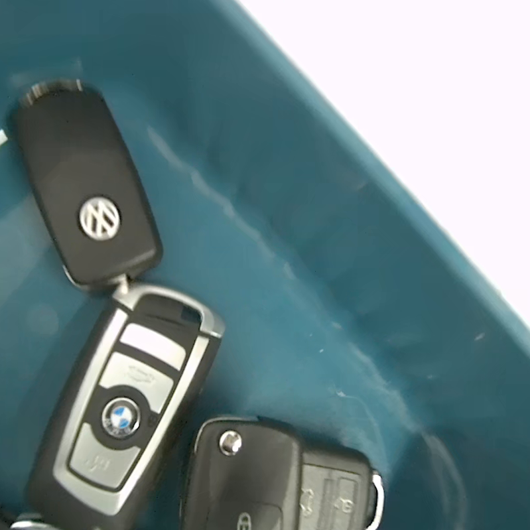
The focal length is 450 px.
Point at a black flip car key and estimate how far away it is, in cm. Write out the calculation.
Location: (87, 187)
Edges: (45, 84), (123, 277)
Apparent size = √((123 - 45)² + (277 - 84)²) = 208 px
Actual size ≈ 6.4 cm
Distance from the camera = focal length × actual size / apparent size = 450 × 6.4 / 208 = 13.8 cm
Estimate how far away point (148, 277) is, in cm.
15.6
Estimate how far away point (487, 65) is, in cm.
20.5
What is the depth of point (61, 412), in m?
0.131
